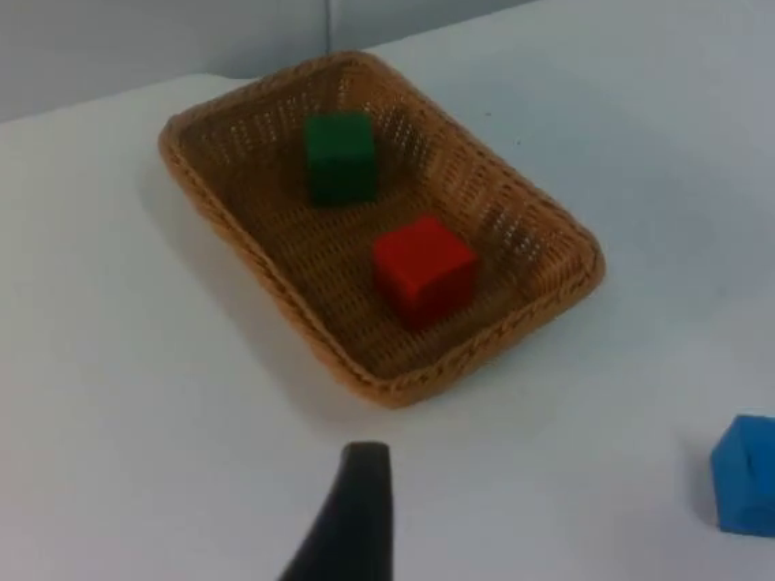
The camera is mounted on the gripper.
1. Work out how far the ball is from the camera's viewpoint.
I can't spot any ball.
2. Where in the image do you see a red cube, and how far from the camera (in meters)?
(x=423, y=269), 0.528 m
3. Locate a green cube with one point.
(x=341, y=156)
